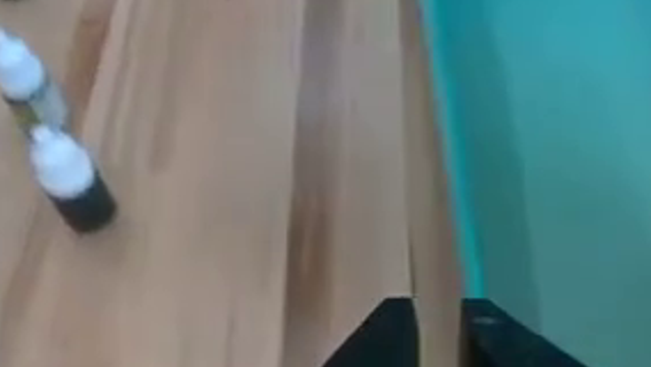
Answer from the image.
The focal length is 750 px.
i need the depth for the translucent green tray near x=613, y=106 29.8 cm
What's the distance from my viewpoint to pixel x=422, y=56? 32.2 cm
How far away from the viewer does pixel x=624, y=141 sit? 28.7 cm
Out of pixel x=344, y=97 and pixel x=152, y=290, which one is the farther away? Pixel x=344, y=97
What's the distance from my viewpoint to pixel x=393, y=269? 26.3 cm
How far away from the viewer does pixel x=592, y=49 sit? 31.7 cm
